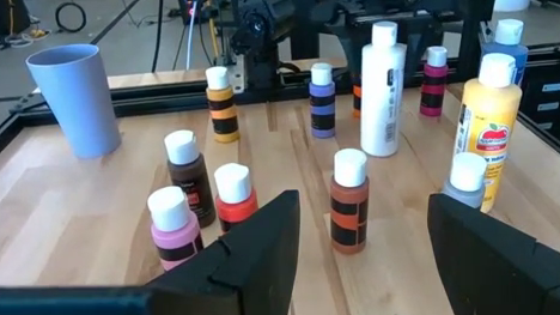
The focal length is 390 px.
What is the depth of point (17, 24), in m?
3.557
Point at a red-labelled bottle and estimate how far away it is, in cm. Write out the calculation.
Location: (235, 200)
Endpoints: (215, 200), (254, 191)
Span in pixels = √((254 − 215)² + (200 − 191)²) = 40 px
Physical span ≈ 3.1 cm
Distance = focal length × physical span / span in pixels = 390 × 3.1 / 40 = 30.2 cm
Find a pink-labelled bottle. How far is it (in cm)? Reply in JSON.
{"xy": [176, 234], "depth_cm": 28.1}
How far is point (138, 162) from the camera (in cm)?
49.4
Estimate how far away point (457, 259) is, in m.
0.088
